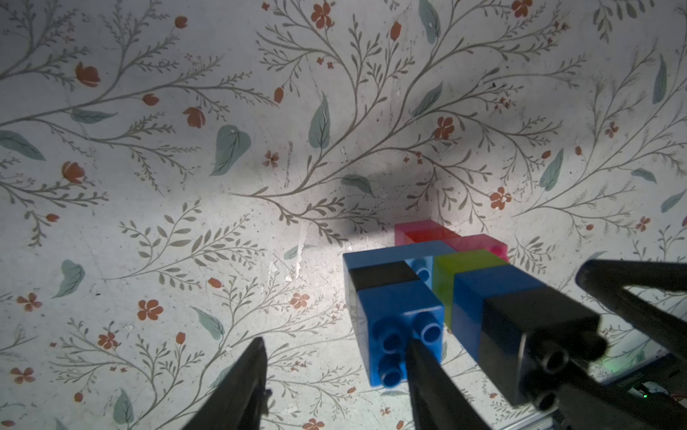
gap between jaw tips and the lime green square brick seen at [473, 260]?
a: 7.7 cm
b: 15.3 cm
a
